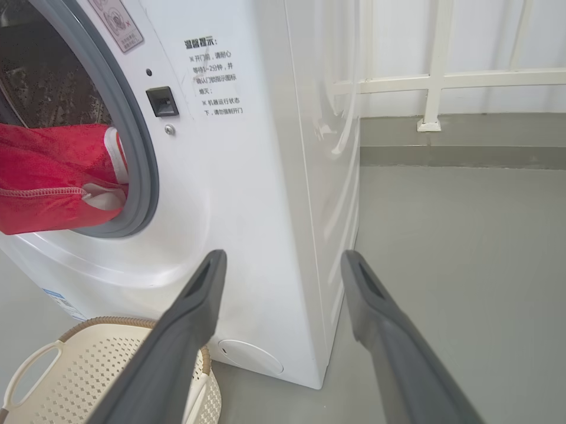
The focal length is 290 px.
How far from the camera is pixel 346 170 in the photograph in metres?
0.45

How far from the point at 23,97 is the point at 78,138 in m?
0.20

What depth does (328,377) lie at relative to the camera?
45.6 cm

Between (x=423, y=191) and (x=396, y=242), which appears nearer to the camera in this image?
(x=396, y=242)

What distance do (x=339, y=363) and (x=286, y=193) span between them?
0.38 metres

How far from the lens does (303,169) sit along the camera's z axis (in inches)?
9.74

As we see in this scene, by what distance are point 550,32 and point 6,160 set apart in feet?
3.75

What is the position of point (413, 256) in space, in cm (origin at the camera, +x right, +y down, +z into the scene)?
(27.7, 9.6, 62.1)

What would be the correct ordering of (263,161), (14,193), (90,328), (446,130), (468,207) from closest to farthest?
(263,161), (14,193), (90,328), (468,207), (446,130)

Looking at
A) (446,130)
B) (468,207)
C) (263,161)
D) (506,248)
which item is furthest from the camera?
(446,130)

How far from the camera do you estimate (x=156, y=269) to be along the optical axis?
374 millimetres

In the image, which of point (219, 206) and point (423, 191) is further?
point (423, 191)

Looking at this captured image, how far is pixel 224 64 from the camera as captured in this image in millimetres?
167

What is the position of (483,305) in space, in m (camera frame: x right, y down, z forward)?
(0.352, 0.165, 0.511)

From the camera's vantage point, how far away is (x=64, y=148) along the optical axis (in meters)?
0.30

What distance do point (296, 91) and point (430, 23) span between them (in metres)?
0.81

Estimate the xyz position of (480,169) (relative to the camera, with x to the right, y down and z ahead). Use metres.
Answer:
(0.558, -0.119, 0.822)

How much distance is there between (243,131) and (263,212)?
0.224 feet

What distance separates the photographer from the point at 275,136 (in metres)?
0.19

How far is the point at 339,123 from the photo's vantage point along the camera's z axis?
0.36 metres

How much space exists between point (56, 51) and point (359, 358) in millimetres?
706

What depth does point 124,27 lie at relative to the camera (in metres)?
0.19

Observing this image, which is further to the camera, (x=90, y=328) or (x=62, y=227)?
(x=90, y=328)
